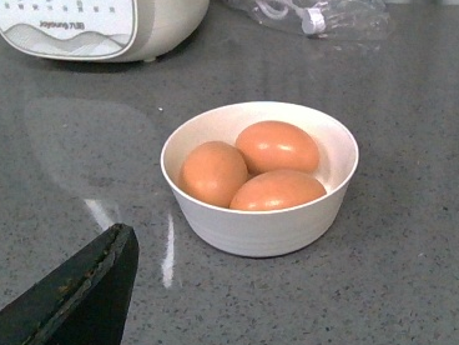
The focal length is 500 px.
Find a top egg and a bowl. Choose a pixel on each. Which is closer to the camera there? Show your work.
Top egg: at (270, 145), depth ≈ 32.2 cm
Bowl: at (278, 231), depth ≈ 26.6 cm
Comparison: 26.6 < 32.2
Answer: bowl
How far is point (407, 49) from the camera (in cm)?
57.0
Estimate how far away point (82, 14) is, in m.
0.461
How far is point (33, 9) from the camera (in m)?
0.467
